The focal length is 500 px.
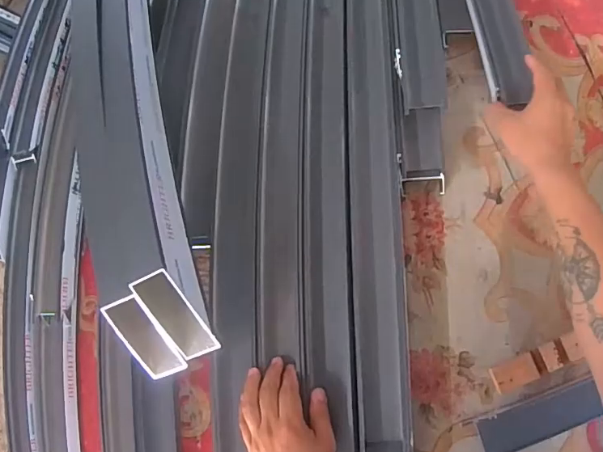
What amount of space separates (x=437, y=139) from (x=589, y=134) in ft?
0.626

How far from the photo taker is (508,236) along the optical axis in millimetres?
520

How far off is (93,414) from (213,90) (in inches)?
17.97

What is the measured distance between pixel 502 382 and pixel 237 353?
0.915 feet

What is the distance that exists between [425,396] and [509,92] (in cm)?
34.8

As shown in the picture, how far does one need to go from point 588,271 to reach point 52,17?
35.17 inches

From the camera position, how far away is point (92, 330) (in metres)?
0.631

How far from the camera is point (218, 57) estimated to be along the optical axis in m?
0.645

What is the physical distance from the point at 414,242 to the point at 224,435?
11.89 inches

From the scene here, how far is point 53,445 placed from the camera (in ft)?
1.858

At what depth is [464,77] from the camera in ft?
1.908

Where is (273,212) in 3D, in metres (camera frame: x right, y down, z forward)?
(-0.032, -0.015, 0.575)

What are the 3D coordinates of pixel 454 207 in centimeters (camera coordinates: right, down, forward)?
(17.1, -2.2, 54.5)

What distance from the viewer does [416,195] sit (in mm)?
559

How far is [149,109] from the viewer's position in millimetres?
561

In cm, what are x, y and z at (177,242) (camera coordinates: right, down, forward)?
(-12.9, 1.6, 50.8)

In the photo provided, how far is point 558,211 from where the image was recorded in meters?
0.415

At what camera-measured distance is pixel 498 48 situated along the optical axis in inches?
20.86
